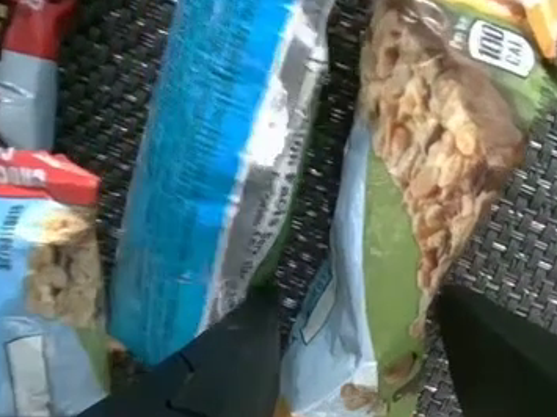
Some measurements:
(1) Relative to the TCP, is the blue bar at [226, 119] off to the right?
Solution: no
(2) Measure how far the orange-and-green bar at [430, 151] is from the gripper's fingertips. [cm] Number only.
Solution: 4.3
